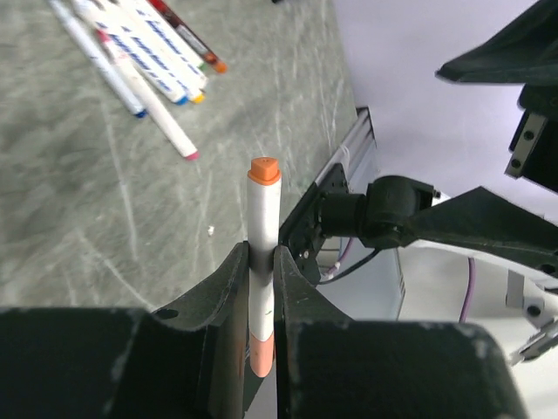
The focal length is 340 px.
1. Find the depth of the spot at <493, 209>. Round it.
The distance between the lens and the spot at <493, 209> is 21 centimeters.
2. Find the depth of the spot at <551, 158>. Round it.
The distance between the lens and the spot at <551, 158> is 21 centimeters.
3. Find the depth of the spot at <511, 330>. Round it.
The distance between the lens and the spot at <511, 330> is 96 centimeters.
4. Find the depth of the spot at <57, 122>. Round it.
The distance between the lens and the spot at <57, 122> is 21 centimeters.
